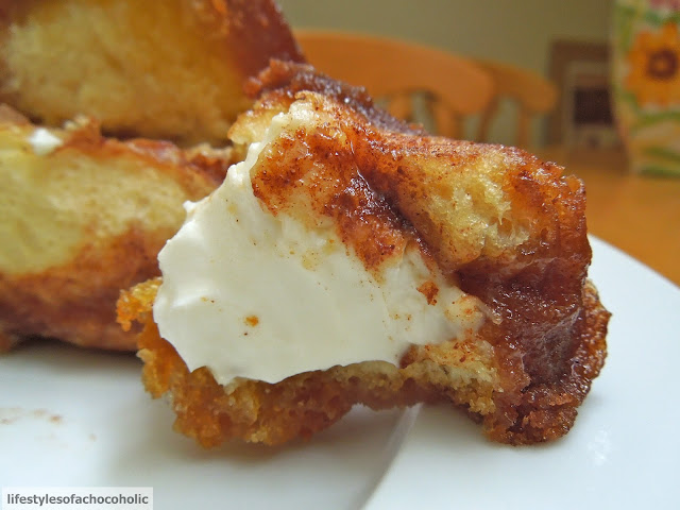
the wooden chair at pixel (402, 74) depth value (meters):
1.61
